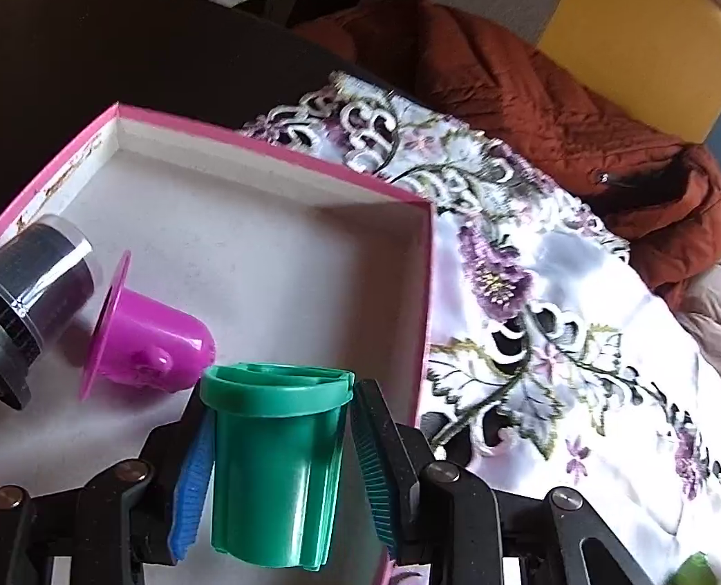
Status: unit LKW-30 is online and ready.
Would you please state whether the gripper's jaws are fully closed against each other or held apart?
The gripper is partly open, with its jaws held apart on either side of an object.
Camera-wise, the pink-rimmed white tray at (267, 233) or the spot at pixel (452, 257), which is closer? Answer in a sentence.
Of the pink-rimmed white tray at (267, 233) and the spot at pixel (452, 257), the one in front from the camera's view is the pink-rimmed white tray at (267, 233).
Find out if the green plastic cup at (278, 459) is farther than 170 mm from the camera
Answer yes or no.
No
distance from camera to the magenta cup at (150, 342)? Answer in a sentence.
From the lens, the magenta cup at (150, 342) is about 124 mm away.
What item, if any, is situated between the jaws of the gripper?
A green plastic cup-like object.
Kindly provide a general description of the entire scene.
A black gripper with blue pads is positioned over a shallow, light-coloured box with a pink rim, with several plastic objects in view. Beside the box lies a white cloth decorated with purple flowers and green leaves, and a rust-coloured padded garment is visible in the background.
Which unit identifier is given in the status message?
LKW-30
